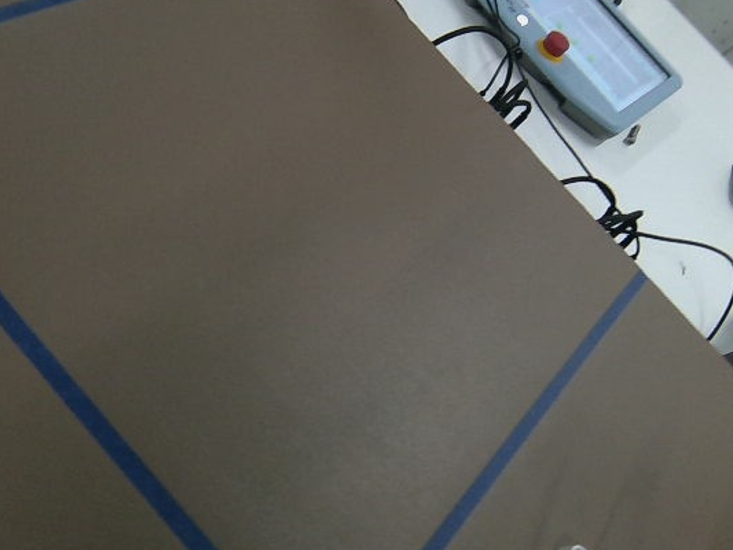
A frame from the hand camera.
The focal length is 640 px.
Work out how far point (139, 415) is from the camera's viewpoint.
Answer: 12.1 inches
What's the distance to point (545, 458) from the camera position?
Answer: 15.9 inches
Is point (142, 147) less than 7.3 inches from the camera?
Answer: no
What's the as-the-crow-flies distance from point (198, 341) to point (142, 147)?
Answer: 4.9 inches
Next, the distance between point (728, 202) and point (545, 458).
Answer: 23.7 inches
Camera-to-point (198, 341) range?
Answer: 13.3 inches
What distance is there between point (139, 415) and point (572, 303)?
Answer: 12.5 inches
